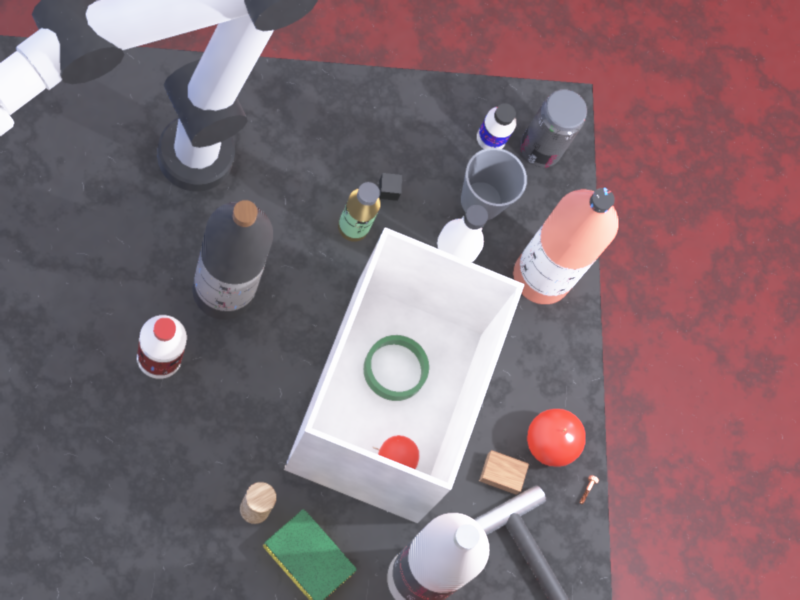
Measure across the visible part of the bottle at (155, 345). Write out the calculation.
Real size ≈ 6.0 cm
Edges: (139, 342), (183, 351)
Apparent size = sqrt((183 - 139)^2 + (351 - 342)^2) = 45 px
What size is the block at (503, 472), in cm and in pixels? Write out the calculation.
Real size ≈ 5.8 cm
Edges: (484, 465), (523, 479)
Apparent size = sqrt((523 - 484)^2 + (479 - 465)^2) = 41 px
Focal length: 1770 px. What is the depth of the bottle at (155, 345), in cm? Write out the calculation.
Distance = focal length * real size / apparent size = 1770 * 6.0 / 45 = 236.0 cm
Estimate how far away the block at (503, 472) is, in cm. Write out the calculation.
Distance = focal length * real size / apparent size = 1770 * 5.8 / 41 = 250.4 cm
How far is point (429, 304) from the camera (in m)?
2.52
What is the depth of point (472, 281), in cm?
239.2
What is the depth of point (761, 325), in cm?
349.9
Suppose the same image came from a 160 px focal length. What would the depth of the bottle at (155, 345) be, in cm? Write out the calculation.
Distance = focal length * real size / apparent size = 160 * 6.0 / 45 = 21.3 cm
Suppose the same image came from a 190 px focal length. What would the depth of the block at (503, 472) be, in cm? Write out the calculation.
Distance = focal length * real size / apparent size = 190 * 5.8 / 41 = 26.9 cm
